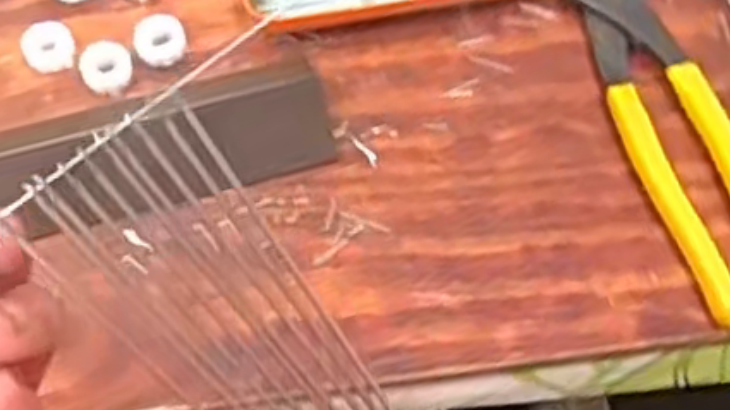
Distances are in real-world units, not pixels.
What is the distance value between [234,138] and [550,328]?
0.15 m

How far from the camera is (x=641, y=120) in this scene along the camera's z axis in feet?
1.50

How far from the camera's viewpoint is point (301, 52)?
48.5cm

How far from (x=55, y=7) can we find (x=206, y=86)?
85 millimetres

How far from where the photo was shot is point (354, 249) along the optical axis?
448mm

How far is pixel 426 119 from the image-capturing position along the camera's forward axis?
18.75 inches

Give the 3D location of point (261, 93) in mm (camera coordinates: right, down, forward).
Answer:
(-43, -47, 459)

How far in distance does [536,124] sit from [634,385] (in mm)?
115

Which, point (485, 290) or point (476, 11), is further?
point (476, 11)

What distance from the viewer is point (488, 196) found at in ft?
1.51

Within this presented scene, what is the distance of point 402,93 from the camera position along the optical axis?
1.580ft

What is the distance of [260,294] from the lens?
0.44 metres

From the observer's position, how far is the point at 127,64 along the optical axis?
1.571ft

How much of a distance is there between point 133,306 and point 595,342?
181 millimetres

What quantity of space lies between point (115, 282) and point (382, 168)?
120mm

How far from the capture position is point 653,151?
0.45 meters

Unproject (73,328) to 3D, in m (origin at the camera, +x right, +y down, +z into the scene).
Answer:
(-0.115, 0.049, 0.427)

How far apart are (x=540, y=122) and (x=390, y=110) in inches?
2.49

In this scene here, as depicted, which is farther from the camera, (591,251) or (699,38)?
(699,38)

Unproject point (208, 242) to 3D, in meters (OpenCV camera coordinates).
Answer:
(-0.064, 0.015, 0.448)
